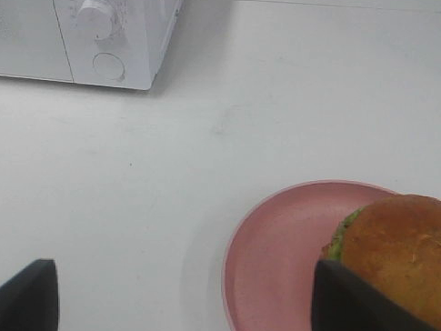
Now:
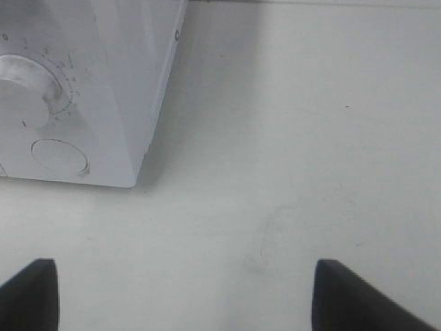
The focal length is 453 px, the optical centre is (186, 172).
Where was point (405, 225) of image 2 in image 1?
[305, 115]
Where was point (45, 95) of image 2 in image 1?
[111, 18]
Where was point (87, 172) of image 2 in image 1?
[123, 78]
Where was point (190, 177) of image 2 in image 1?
[182, 90]
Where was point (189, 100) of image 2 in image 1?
[183, 51]
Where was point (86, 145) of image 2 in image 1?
[125, 57]
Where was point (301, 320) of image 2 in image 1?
[241, 154]
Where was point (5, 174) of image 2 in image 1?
[73, 80]
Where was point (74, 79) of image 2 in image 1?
[125, 12]
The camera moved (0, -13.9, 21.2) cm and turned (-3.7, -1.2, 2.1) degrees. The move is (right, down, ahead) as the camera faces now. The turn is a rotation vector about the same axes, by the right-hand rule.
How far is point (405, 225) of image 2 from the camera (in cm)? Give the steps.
Match in image 1: (305, 115)
Lens distortion: small
Corrected for the turn = (305, 115) rotated by (3.7, 1.2, -2.1) degrees = (314, 80)
Disparity in y = 80 - 225 = -145 px
Pixels from centre = 80 - 172 = -92 px
Depth = (focal length * move down - pixels from centre * move ahead) / disparity = (453 * (-13.9) - (-92) * 21.2) / (-145) = (-6296.7 - (-1950.4)) / (-145) = -4346.3 / (-145) = 30.0 cm
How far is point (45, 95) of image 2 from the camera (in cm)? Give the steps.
Match in image 1: (111, 18)
Lens distortion: small
Corrected for the turn = (111, 18) rotated by (3.7, 1.2, -2.1) degrees = (113, -12)
Disparity in y = -12 - 95 = -107 px
Pixels from centre = -12 - 172 = -184 px
Depth = (focal length * move down - pixels from centre * move ahead) / disparity = (453 * (-13.9) - (-184) * 21.2) / (-107) = (-6296.7 - (-3900.8)) / (-107) = -2395.9 / (-107) = 22.4 cm
